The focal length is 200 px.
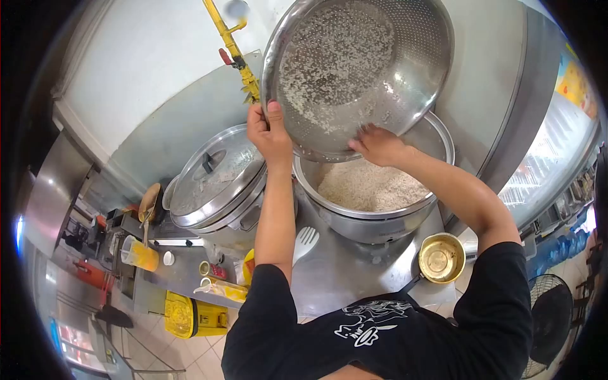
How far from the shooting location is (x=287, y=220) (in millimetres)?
386

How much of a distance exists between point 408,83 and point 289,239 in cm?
52.9

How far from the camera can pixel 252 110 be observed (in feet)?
0.925

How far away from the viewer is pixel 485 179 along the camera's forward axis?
0.395 metres

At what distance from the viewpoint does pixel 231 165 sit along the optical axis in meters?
0.523

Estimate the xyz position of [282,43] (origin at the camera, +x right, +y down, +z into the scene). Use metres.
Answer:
(-0.041, -0.199, 0.190)

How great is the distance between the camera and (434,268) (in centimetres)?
62.6

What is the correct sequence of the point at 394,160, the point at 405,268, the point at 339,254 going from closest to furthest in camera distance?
the point at 394,160
the point at 405,268
the point at 339,254

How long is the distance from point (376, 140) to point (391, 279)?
53.0 cm

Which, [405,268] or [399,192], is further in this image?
[405,268]

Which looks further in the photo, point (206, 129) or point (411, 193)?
point (206, 129)

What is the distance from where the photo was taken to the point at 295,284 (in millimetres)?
733

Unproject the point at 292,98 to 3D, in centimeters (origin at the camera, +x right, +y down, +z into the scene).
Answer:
(-5.1, -24.0, 42.4)

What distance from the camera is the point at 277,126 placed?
0.282 meters

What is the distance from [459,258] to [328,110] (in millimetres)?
715

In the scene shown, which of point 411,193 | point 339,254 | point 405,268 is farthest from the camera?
point 339,254

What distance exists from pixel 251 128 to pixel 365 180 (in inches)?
15.23

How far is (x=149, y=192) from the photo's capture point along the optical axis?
1126mm

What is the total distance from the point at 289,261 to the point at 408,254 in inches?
20.67

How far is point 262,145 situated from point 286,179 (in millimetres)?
79

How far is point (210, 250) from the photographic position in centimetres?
86.2

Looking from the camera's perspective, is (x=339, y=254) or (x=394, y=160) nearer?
(x=394, y=160)

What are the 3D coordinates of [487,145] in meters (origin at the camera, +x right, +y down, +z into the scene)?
(0.471, -0.140, 0.354)
